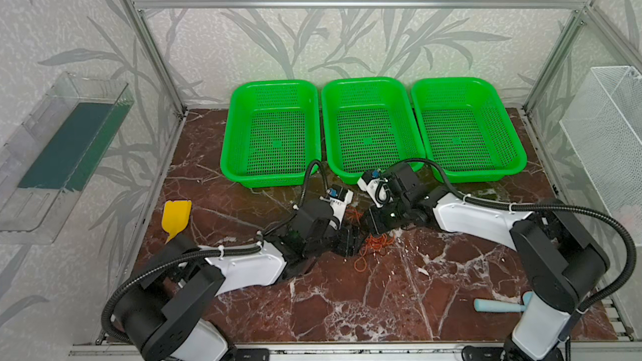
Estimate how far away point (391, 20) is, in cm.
104.5
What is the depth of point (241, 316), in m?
0.82
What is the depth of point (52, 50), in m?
0.73
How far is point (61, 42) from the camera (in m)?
0.76
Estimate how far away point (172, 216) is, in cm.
97.1
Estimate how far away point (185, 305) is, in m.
0.44
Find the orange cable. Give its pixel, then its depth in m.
(390, 251), 0.920 m
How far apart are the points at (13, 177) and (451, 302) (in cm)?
90.6
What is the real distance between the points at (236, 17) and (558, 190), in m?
1.04
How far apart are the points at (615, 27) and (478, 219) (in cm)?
67.9
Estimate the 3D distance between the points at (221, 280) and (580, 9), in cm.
108.3
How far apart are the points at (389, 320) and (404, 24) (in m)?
0.77
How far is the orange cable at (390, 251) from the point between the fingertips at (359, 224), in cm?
10.4
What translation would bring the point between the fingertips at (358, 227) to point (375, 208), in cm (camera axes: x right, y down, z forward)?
3.7, -5.7, -5.5
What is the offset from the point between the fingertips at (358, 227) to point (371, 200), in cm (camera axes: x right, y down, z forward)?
2.9, -7.2, -4.3
